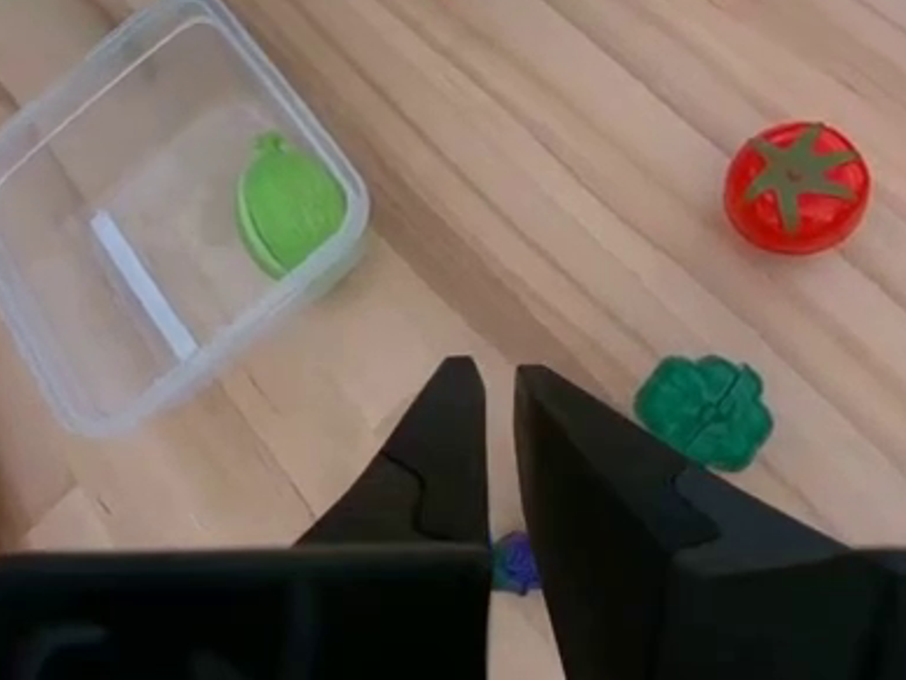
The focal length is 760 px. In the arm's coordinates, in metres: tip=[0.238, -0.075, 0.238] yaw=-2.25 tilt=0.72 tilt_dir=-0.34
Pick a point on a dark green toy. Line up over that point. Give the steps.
Dark green toy: pixel (701, 407)
Going straight down, the gripper lands at: (592, 474)
Error right in the picture ~ 0.045 m
Error up in the picture ~ 0.021 m
Picture right, in the arm's axes = (cos(yaw), sin(yaw)) = (cos(-2.25), sin(-2.25)) = (-0.628, -0.778)
Picture up, in the arm's axes = (-sin(yaw), cos(yaw)) = (0.778, -0.628)
Move = error right * picture right + error up * picture up = 0.045 * (-0.628, -0.778) + 0.021 * (0.778, -0.628) = (-0.012, -0.048) m
Goal = tip + move = (0.238, -0.075) + (-0.012, -0.048) = (0.226, -0.123) m
Length of the move = sqrt((-0.012)**2 + (-0.048)**2) = 0.049 m
Lined up before the move (within 0.02 m)? 0.049 >= 0.02, so no
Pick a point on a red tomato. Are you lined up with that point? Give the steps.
Red tomato: pixel (799, 174)
Going straight down, the gripper lands at: (592, 474)
Error right in the picture ~ 0.091 m
Error up in the picture ~ 0.111 m
Picture right, in the arm's axes = (cos(yaw), sin(yaw)) = (cos(-2.25), sin(-2.25)) = (-0.628, -0.778)
Picture up, in the arm's axes = (-sin(yaw), cos(yaw)) = (0.778, -0.628)
Move = error right * picture right + error up * picture up = 0.091 * (-0.628, -0.778) + 0.111 * (0.778, -0.628) = (0.029, -0.141) m
Goal = tip + move = (0.238, -0.075) + (0.029, -0.141) = (0.267, -0.216) m
Length of the move = sqrt(0.029**2 + (-0.141)**2) = 0.144 m
Lined up (within 0.02 m)? 0.144 >= 0.02, so no
